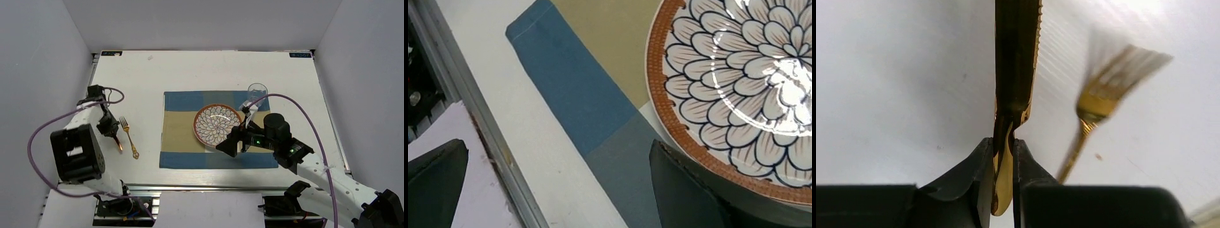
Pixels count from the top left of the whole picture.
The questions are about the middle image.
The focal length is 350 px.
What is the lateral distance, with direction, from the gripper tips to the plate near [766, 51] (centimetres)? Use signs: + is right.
14.9
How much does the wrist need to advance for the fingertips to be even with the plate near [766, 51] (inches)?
4.4
